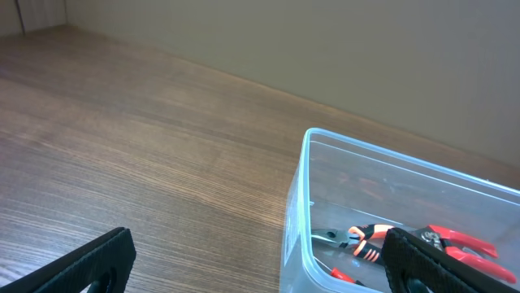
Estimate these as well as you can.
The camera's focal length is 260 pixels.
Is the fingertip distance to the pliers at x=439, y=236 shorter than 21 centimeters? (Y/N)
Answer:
N
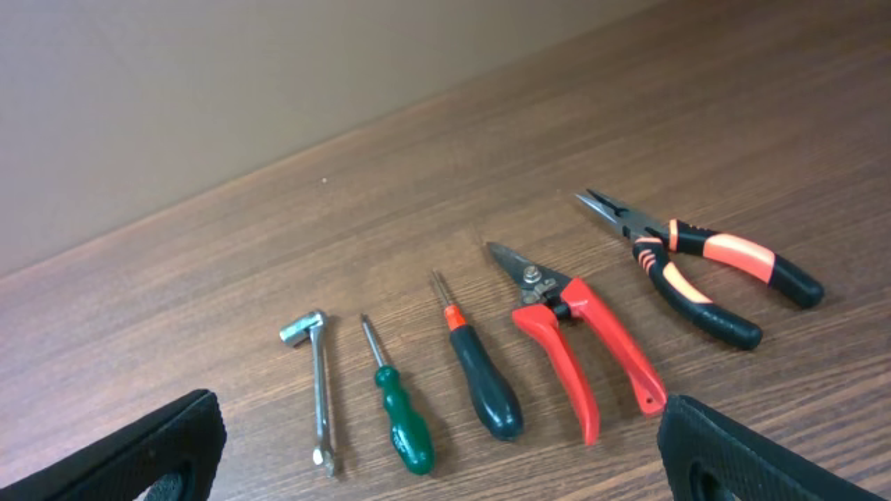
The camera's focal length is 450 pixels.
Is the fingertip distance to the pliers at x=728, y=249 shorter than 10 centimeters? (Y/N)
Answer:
N
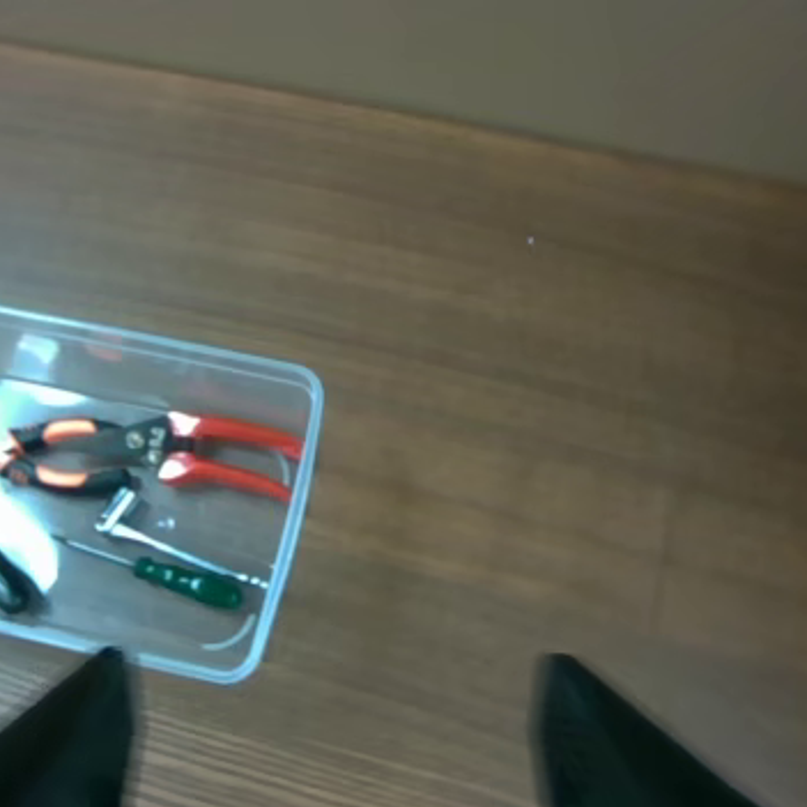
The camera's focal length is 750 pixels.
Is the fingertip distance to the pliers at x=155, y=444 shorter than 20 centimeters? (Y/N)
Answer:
N
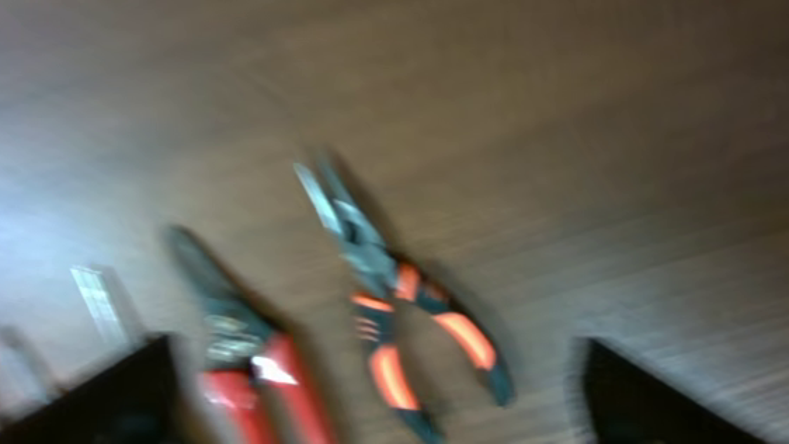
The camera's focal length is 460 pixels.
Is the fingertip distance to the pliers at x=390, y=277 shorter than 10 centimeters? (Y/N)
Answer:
N
